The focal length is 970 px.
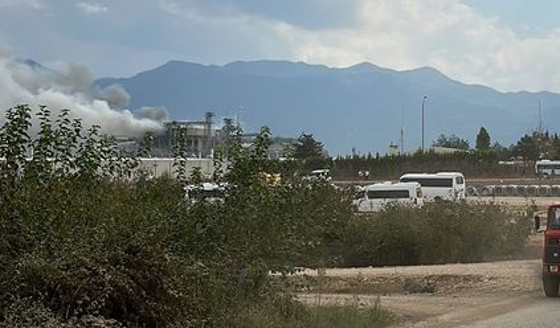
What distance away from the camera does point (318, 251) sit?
22.2 metres

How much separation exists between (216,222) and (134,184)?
1.85 m

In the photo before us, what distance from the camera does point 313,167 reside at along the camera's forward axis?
29173mm

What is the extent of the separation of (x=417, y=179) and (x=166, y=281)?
2391 inches

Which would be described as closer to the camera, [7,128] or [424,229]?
[7,128]

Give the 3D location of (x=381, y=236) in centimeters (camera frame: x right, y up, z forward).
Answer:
(420, -298, 3999)

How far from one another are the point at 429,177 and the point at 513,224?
106ft

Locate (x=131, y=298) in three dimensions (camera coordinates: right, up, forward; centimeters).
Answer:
(-224, -203, 1491)

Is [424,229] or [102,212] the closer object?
[102,212]

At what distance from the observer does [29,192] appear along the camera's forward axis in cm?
1526

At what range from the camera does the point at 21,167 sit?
1552 centimetres

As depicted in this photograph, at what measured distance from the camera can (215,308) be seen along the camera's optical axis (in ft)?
55.2

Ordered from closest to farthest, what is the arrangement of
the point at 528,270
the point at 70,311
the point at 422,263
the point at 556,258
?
the point at 70,311, the point at 556,258, the point at 528,270, the point at 422,263

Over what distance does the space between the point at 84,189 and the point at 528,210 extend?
30167mm

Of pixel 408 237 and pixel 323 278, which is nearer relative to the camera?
pixel 323 278

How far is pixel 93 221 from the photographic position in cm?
1626

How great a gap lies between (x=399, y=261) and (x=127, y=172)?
23153 mm

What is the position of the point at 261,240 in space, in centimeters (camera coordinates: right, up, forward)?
(-35, -143, 1835)

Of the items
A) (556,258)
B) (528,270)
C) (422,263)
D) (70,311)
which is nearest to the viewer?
(70,311)

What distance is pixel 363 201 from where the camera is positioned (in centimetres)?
5850

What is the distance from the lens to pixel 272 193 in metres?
18.8

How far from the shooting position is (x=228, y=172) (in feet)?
62.0

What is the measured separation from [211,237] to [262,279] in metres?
1.43
